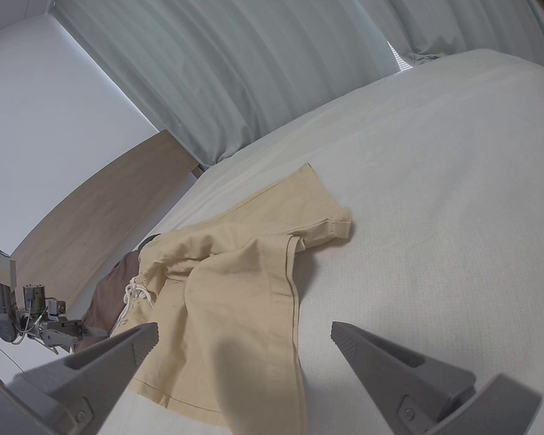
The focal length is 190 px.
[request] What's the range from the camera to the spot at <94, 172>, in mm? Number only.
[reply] 787
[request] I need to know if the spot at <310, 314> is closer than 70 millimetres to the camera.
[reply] No
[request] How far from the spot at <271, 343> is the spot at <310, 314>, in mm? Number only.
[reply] 40
